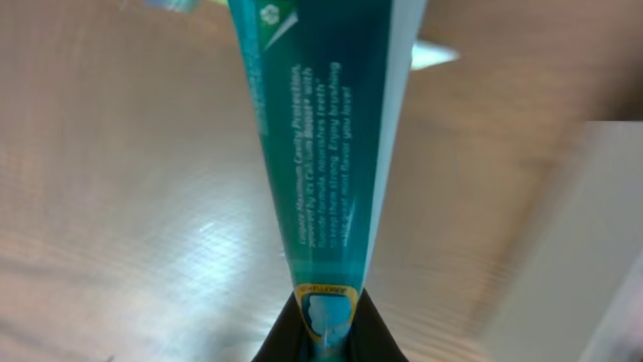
- Can you estimate how far the spot at 343,333 is from the spot at 463,76? In centimetres, please.
- Close to 22.2cm.
- How distant is the spot at 364,304 from the spot at 459,234? In centimetres, please.
- Looks like 20.5cm.
- Are the camera and the spot at 275,338 separated by more than 20cm? Return a boolean.
- False
- Tell me the distance from the viewpoint to the spot at 423,281. In centimetres, please.
- The depth is 26.6cm.
- how far apart the spot at 275,338 and the spot at 574,252
In centimetres, please.
- Approximately 22.6cm.
- Which is more close to camera, the spot at 364,304 or the spot at 463,76?
- It's the spot at 364,304.
